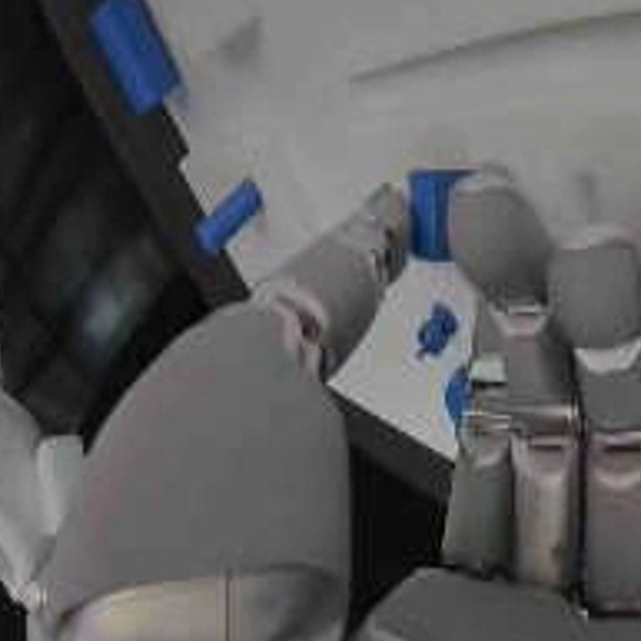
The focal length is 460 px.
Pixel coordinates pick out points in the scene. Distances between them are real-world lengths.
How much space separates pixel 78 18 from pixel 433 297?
45.5cm

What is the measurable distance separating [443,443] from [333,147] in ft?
0.640

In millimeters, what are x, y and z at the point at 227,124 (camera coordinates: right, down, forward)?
(-57, -90, 252)

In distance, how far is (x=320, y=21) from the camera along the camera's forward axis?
146 mm

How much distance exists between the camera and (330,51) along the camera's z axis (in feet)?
0.494

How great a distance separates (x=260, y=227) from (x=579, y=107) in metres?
0.208

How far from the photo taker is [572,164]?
0.095 m

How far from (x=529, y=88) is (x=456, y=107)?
24mm

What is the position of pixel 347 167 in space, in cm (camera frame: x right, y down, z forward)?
(1.0, -5.1, 18.3)

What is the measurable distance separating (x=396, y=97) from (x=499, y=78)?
1.64 inches

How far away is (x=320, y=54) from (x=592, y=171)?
0.106 metres

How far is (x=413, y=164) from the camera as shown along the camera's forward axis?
0.142m

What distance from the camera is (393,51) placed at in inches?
4.75

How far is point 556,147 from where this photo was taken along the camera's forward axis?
96mm

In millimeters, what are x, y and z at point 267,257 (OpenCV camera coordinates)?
(-35, -32, 291)

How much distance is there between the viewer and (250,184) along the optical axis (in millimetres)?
239

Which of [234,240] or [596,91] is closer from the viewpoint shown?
[596,91]

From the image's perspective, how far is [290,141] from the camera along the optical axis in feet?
0.680

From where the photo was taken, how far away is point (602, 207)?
94mm
